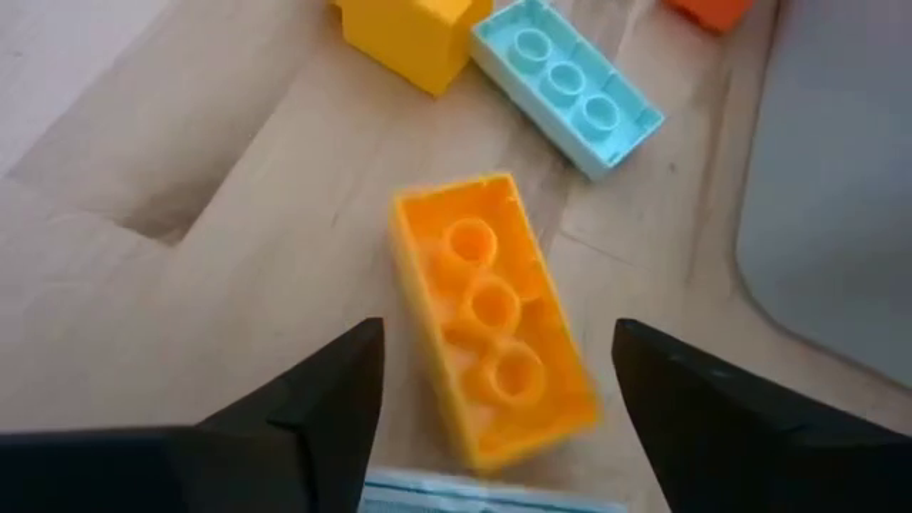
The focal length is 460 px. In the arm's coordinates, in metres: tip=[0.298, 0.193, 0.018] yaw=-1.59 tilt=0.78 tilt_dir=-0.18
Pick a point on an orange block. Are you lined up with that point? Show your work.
Orange block: pixel (490, 335)
Going straight down, the gripper lands at: (503, 337)
Error right in the picture ≈ -0.004 m
Error up in the picture ≈ -0.001 m
Picture right, in the arm's axes = (cos(yaw), sin(yaw)) = (cos(-1.59), sin(-1.59)) = (-0.019, -1.000)
Picture up, in the arm's axes = (-sin(yaw), cos(yaw)) = (1.000, -0.019)
Move = error right * picture right + error up * picture up = -0.004 * (-0.019, -1.000) + (-0.001) * (1.000, -0.019) = (-0.001, 0.004) m
Target = tip + move = (0.298, 0.193) + (-0.001, 0.004) = (0.297, 0.197) m
Distance to move = sqrt((-0.001)^2 + 0.004^2) = 0.004 m
Lined up (within 0.02 m)? 0.004 < 0.02, so yes
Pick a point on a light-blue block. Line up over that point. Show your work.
Light-blue block: pixel (566, 83)
Going straight down, the gripper lands at: (503, 337)
Error right in the picture ≈ 0.024 m
Error up in the picture ≈ 0.084 m
Picture right, in the arm's axes = (cos(yaw), sin(yaw)) = (cos(-1.59), sin(-1.59)) = (-0.019, -1.000)
Picture up, in the arm's axes = (-sin(yaw), cos(yaw)) = (1.000, -0.019)
Move = error right * picture right + error up * picture up = 0.024 * (-0.019, -1.000) + 0.084 * (1.000, -0.019) = (0.084, -0.026) m
Target = tip + move = (0.298, 0.193) + (0.084, -0.026) = (0.382, 0.167) m
Distance to move = sqrt(0.084^2 + (-0.026)^2) = 0.088 m
Lined up before moving (within 0.02 m)? 0.088 >= 0.02, so no
